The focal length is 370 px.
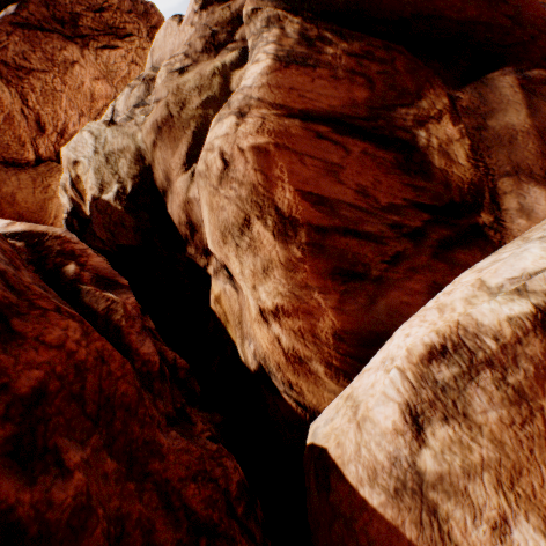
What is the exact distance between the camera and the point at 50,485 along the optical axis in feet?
8.46

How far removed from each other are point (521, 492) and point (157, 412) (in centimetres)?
380

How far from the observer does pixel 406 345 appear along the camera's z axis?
335 centimetres

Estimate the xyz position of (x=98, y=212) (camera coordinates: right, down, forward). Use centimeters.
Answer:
(-477, -168, 976)

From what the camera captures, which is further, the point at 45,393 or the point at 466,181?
the point at 466,181

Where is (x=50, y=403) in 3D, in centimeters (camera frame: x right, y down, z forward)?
(-181, 105, 295)

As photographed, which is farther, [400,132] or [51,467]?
[400,132]

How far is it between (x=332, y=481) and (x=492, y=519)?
1.18 meters

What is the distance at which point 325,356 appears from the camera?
5.34 meters

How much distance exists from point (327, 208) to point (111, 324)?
3525mm

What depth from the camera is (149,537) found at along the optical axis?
3448 millimetres

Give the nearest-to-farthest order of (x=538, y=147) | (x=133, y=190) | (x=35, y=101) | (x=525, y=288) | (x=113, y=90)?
(x=525, y=288) < (x=538, y=147) < (x=133, y=190) < (x=35, y=101) < (x=113, y=90)

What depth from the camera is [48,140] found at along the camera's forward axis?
24495 mm

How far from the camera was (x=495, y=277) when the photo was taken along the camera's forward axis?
11.0 ft

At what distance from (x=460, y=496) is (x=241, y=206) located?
428cm

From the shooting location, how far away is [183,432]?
5442 mm

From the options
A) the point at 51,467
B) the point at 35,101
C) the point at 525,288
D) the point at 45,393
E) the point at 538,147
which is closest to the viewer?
the point at 51,467

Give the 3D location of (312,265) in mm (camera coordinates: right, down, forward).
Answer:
(566, -124, 5404)

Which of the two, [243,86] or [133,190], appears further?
[133,190]

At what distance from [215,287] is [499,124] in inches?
237

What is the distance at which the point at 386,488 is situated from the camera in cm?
317

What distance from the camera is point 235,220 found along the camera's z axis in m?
5.82

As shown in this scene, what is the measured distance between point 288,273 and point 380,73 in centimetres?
464
